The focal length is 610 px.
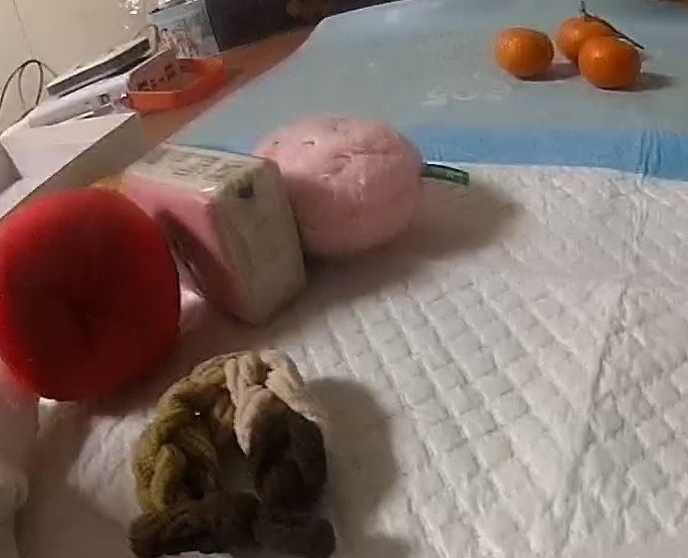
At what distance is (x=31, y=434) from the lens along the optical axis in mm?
183

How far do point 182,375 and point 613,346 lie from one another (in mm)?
132

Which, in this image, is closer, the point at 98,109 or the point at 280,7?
the point at 98,109

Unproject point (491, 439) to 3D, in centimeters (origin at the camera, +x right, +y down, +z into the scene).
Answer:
(3.5, 3.8, 14.0)

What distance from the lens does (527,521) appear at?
0.119 m

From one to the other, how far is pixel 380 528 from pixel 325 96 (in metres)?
0.311

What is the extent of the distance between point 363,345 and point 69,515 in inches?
4.04

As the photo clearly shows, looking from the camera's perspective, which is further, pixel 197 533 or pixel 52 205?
pixel 52 205

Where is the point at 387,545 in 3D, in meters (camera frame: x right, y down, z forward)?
(0.008, 0.058, 0.125)

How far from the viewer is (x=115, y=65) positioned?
49.2cm

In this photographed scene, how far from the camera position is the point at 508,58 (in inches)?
13.14

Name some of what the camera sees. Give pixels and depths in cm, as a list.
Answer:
- red plush (78,293): 17.2 cm
- pink plush (347,183): 19.3 cm
- pink tissue pack (229,237): 18.2 cm

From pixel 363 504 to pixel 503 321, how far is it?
0.069 metres

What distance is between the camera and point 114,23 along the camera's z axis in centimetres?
99.5

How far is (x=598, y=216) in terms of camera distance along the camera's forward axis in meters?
0.205

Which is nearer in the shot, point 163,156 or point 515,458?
point 515,458

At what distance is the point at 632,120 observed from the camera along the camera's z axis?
0.882ft

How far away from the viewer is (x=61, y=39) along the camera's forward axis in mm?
1064
